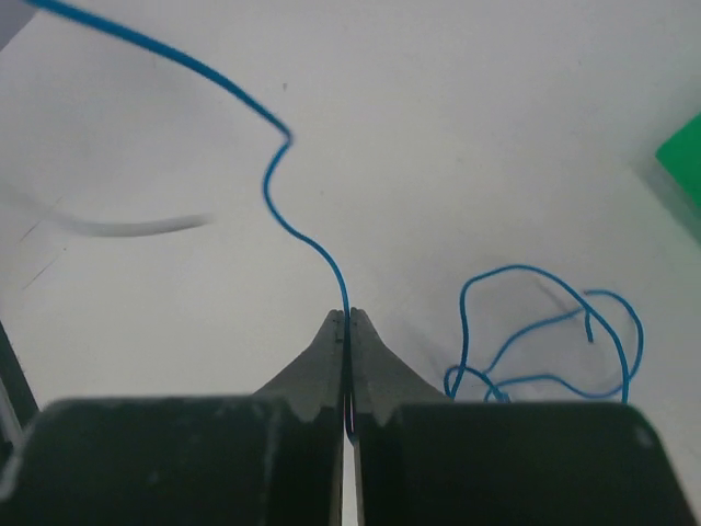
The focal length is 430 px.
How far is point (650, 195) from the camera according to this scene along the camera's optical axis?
205mm

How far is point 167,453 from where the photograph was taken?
31 mm

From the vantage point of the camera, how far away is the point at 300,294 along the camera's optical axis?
0.812 feet

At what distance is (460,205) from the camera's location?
232mm

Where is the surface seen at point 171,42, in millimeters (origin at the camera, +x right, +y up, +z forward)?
(-144, 181, 339)

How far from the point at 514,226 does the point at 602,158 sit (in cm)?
5.6

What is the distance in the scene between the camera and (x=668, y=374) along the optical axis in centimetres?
18.5

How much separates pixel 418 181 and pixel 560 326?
0.106m

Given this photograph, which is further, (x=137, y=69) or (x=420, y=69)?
(x=137, y=69)

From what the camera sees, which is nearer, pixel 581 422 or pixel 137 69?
pixel 581 422

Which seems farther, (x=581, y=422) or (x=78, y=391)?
(x=78, y=391)

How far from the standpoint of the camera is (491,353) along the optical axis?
0.208 meters

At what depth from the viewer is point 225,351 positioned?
0.253 metres

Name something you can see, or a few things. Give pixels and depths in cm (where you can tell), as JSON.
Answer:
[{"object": "green bin", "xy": [685, 175], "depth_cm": 17.7}, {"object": "table", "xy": [461, 132], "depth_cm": 24.3}, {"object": "blue cable", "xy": [266, 189]}]

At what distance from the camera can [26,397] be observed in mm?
290

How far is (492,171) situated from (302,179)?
11.3cm

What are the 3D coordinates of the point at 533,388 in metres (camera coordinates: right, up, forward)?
(0.085, -0.056, 0.199)

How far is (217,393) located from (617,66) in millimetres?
285
